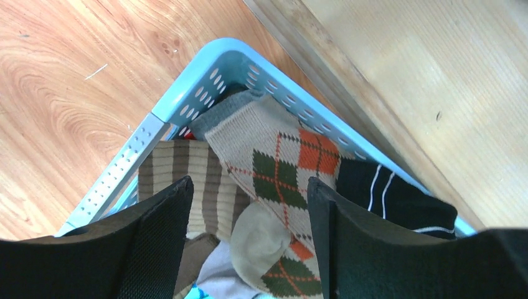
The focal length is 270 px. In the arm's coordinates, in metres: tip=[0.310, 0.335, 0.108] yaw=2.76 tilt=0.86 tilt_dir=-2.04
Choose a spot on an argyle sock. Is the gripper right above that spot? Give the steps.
Argyle sock: pixel (274, 165)
Going straight down, the gripper lands at: (248, 177)
Error right in the picture ≈ 0.017 m
Error up in the picture ≈ 0.008 m
Picture right, in the arm's axes = (cos(yaw), sin(yaw)) = (cos(2.76), sin(2.76)) = (-0.928, 0.372)
Picture up, in the arm's axes = (-sin(yaw), cos(yaw)) = (-0.372, -0.928)
Move = error right · picture right + error up · picture up = 0.017 · (-0.928, 0.372) + 0.008 · (-0.372, -0.928) = (-0.019, -0.001) m
New position = tip + move = (0.310, 0.335) + (-0.019, -0.001) = (0.291, 0.334) m
Length of the move = √((-0.019)² + (-0.001)²) = 0.019 m
Lined up (within 0.02 m)? 0.019 < 0.02, so yes
